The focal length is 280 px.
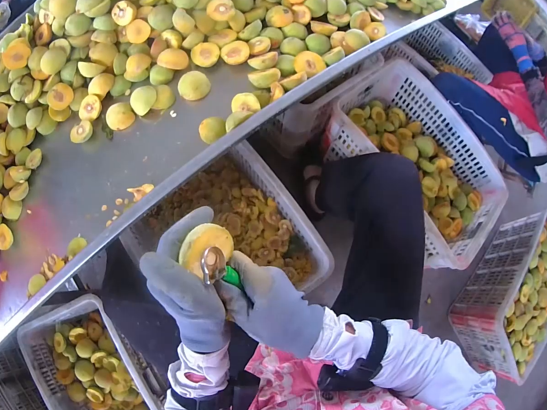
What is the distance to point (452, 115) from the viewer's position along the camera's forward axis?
2.286ft

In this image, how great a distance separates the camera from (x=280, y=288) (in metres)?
0.271

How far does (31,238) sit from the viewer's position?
0.424 meters

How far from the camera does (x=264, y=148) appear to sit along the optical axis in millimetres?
960

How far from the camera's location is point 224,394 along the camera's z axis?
0.276 m

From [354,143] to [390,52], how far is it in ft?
1.494

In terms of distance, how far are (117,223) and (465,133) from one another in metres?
0.932

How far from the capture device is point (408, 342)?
0.904 ft

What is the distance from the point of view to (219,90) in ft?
1.729

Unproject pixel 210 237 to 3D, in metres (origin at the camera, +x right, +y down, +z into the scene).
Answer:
(-0.057, 0.030, 0.251)

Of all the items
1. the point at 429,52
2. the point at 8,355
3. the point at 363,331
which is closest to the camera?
the point at 363,331

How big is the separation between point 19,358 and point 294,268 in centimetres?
105.1

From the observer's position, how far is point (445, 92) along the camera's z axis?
683 mm

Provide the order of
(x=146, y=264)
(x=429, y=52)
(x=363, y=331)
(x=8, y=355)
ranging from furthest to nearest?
(x=429, y=52)
(x=8, y=355)
(x=363, y=331)
(x=146, y=264)

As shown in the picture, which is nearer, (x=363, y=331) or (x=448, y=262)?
(x=363, y=331)

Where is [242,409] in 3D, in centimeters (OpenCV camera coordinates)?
(-2.8, 25.6, 28.5)

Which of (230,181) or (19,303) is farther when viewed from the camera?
(230,181)

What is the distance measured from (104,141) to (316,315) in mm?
496

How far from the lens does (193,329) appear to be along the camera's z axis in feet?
0.811

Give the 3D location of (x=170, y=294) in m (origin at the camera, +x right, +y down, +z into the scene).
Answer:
(-0.083, 0.074, 0.212)

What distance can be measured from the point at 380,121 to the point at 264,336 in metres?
0.779

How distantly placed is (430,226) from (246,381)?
52.6 cm

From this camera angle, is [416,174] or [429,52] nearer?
[416,174]
